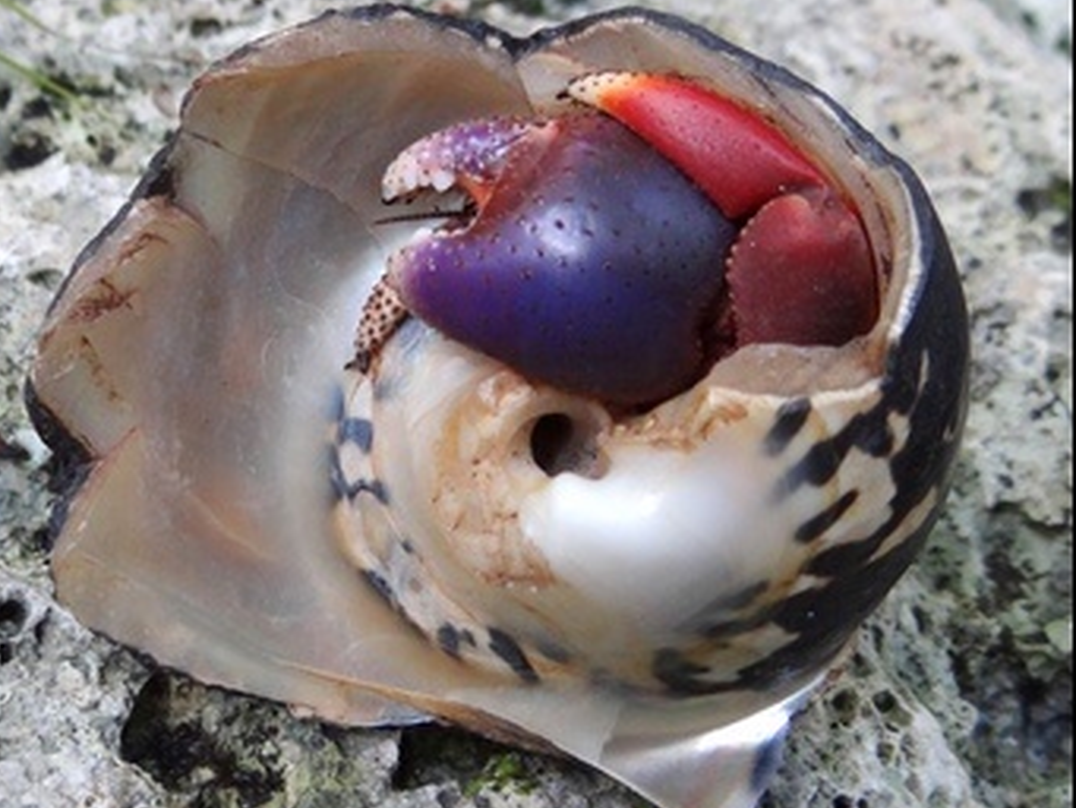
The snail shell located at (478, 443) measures 7.0 cm across.
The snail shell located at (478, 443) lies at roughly 21.2 cm from the camera.
